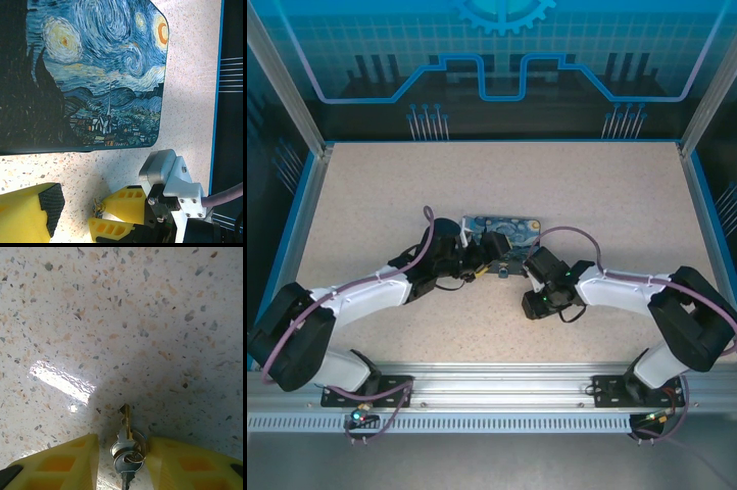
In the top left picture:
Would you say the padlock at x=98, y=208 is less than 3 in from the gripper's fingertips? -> no
